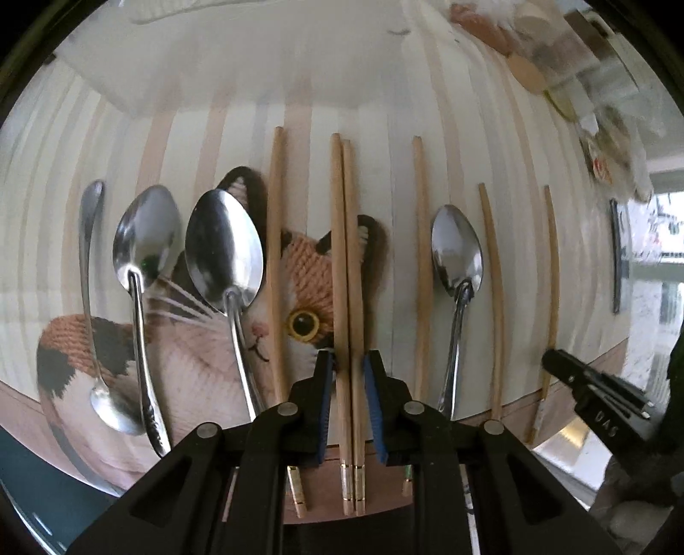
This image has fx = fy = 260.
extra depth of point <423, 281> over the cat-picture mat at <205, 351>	25 mm
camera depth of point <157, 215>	96 mm
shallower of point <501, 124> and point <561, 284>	point <501, 124>
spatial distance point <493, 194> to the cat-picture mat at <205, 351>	189 mm
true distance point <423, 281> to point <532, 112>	217 mm
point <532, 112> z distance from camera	157 mm
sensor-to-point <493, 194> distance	144 mm
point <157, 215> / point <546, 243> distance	261 mm
